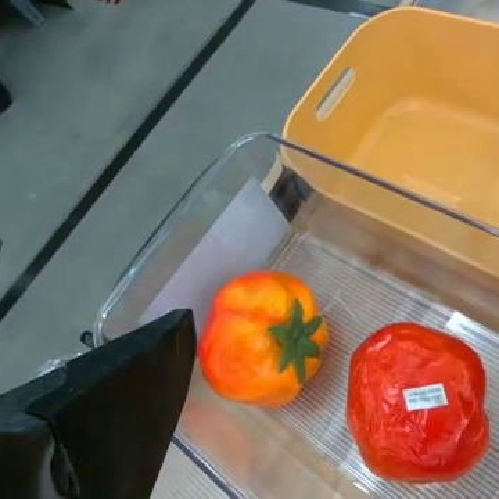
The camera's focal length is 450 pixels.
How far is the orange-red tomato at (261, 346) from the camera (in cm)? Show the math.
Real size ≈ 7.6 cm
Endpoints: (246, 402), (283, 273)
Apparent size = √((283 − 246)² + (402 − 273)²) = 134 px
Distance from the camera = focal length × real size ÷ apparent size = 450 × 7.6 ÷ 134 = 25.5 cm
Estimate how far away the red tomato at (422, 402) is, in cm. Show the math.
Real size ≈ 6.5 cm
Endpoints: (348, 402), (483, 402)
Apparent size = 483 − 348 = 135 px
Distance from the camera = focal length × real size ÷ apparent size = 450 × 6.5 ÷ 135 = 21.7 cm
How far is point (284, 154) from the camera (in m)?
0.267
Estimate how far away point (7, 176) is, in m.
1.854
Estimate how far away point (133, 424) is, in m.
0.079
